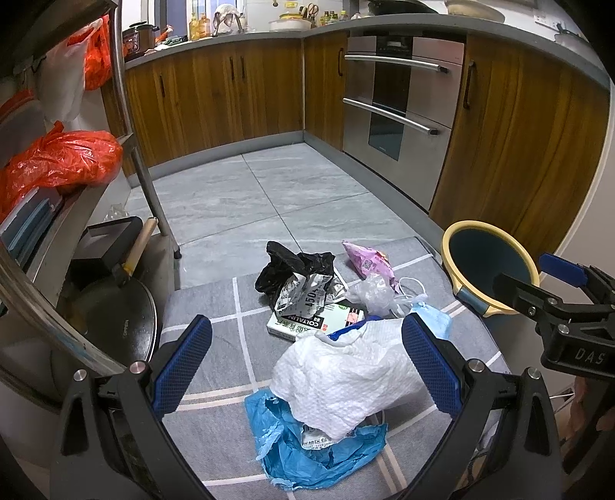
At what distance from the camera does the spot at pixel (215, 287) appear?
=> The depth is 39.2 cm.
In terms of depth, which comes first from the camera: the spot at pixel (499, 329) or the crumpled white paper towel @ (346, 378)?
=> The crumpled white paper towel @ (346, 378) is nearer the lens.
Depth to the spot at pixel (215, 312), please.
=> It's roughly 35.6 cm from the lens.
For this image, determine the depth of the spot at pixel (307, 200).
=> The depth is 100.4 cm.
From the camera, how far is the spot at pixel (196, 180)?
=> That's 119.3 cm.
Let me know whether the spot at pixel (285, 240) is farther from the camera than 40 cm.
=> Yep.
